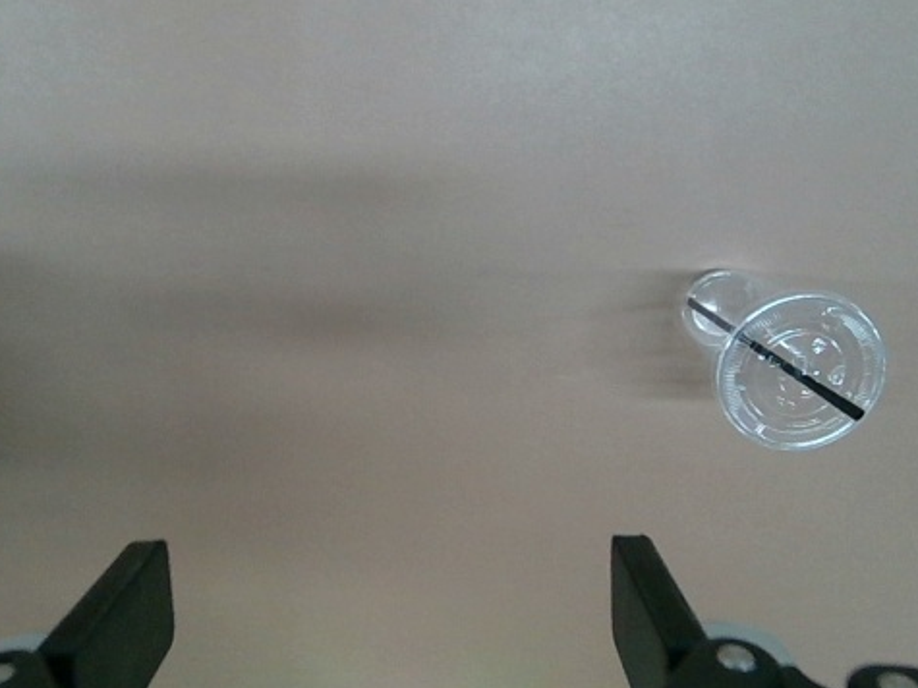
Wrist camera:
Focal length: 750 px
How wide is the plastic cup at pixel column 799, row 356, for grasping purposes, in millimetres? 94 millimetres.
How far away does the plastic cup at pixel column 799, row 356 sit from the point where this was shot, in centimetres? 44.0 centimetres.
